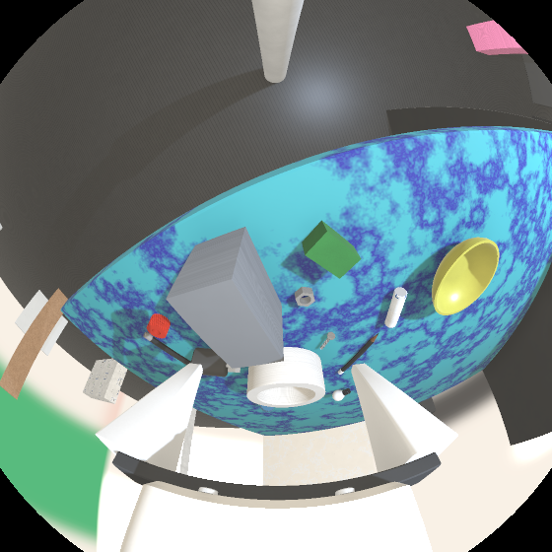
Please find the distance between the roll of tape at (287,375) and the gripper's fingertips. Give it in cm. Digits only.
13.5
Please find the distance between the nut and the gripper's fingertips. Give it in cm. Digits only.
10.2
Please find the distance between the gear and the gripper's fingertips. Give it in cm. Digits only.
16.4
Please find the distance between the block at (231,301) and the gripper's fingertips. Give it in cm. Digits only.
4.4
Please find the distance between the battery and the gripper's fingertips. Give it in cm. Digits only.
15.3
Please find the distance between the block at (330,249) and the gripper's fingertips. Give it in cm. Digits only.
8.7
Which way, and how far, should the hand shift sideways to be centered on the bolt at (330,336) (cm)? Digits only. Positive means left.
-6.0
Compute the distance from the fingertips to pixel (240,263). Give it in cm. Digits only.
6.2
